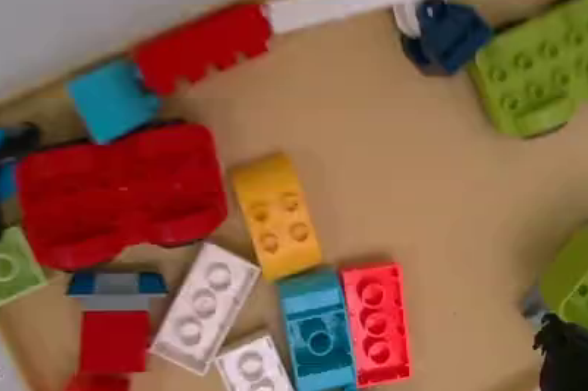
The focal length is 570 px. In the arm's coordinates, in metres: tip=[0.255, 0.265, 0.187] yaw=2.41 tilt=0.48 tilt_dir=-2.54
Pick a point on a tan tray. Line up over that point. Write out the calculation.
Tan tray: pixel (484, 374)
Where the gripper would land: (218, 225)
Offset right in the image ~ 0.155 m
Offset up in the image ~ -0.093 m
Image right, in the arm's axes = (cos(yaw), sin(yaw)) = (cos(2.41), sin(2.41)) = (-0.744, 0.668)
Image up, in the arm's axes = (-sin(yaw), cos(yaw)) = (-0.668, -0.744)
Move = offset right * image right + offset up * image up = 0.155 * (-0.744, 0.668) + (-0.093) * (-0.668, -0.744) = (-0.053, 0.173) m
New position = tip + move = (0.255, 0.265) + (-0.053, 0.173) = (0.202, 0.438) m
Length of the move = sqrt((-0.053)**2 + 0.173**2) = 0.181 m
Lined up to begin with (within 0.02 m)? 0.181 >= 0.02, so no
